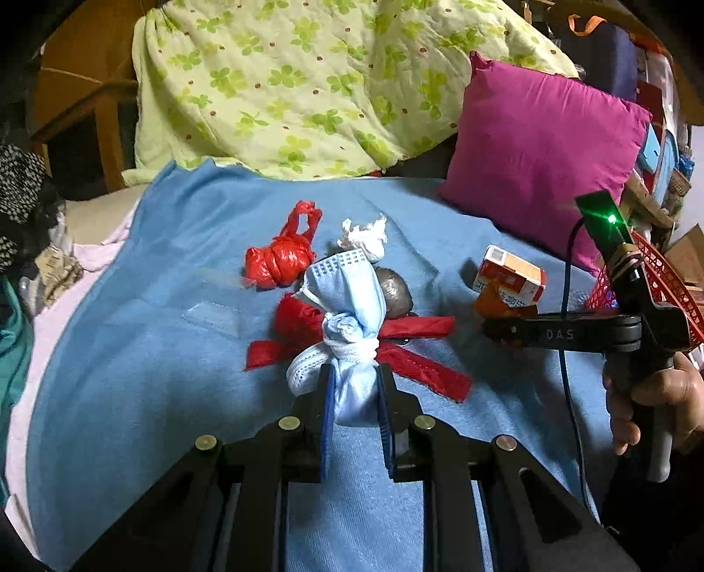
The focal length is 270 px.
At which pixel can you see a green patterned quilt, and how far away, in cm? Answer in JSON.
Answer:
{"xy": [286, 87], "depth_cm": 66.6}

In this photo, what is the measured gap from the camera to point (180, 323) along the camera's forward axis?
24.7 cm

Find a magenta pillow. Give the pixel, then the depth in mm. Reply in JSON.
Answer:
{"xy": [541, 145], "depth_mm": 312}

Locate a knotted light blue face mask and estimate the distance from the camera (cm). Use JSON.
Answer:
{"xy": [347, 302], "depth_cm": 12.5}

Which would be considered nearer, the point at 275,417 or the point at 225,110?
the point at 275,417

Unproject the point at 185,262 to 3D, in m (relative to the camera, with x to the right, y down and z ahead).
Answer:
(-0.236, -0.056, 0.329)

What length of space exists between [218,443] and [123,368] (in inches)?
9.19

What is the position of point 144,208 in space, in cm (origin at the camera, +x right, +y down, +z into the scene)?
(-41.3, -18.7, 39.9)

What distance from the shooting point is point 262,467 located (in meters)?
0.06

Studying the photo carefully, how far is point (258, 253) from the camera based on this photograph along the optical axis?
0.28 meters

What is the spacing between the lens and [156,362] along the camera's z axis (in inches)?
8.15

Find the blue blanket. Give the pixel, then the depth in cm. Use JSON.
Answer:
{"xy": [132, 352], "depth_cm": 20.9}

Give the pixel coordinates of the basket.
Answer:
(661, 273)

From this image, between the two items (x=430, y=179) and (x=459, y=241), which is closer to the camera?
(x=459, y=241)

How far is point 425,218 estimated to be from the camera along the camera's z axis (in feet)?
1.47

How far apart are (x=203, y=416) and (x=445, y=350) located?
0.699 feet

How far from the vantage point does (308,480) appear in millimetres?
64

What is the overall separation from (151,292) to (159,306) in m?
0.04

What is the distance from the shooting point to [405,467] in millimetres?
64

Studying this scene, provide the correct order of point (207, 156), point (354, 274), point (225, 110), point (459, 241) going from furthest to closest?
point (207, 156), point (225, 110), point (459, 241), point (354, 274)

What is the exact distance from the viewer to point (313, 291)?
0.427 feet

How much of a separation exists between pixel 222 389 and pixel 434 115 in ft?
2.72
